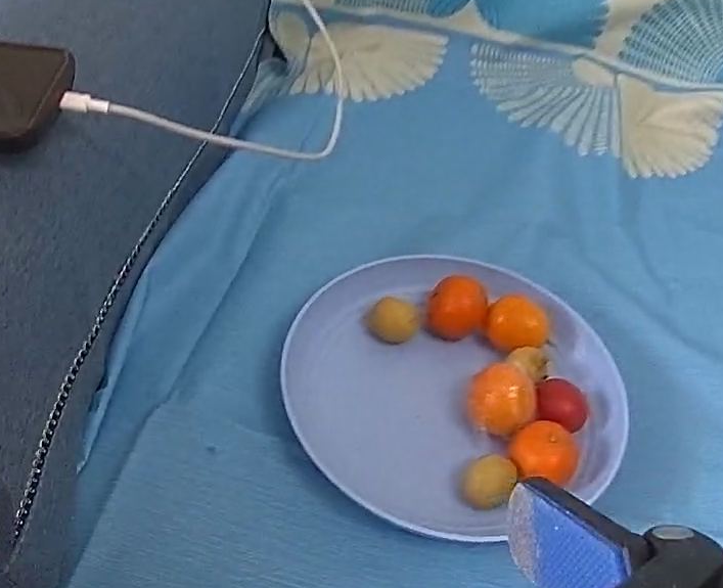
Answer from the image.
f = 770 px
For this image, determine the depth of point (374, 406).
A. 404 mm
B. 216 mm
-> A. 404 mm
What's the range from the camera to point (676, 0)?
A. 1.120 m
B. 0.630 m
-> B. 0.630 m
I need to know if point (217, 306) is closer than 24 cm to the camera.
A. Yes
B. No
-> B. No
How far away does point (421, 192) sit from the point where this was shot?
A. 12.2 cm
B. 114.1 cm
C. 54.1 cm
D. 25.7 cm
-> C. 54.1 cm
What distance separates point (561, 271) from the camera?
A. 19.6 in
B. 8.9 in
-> A. 19.6 in
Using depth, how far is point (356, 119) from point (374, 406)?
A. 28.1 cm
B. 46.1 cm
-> A. 28.1 cm
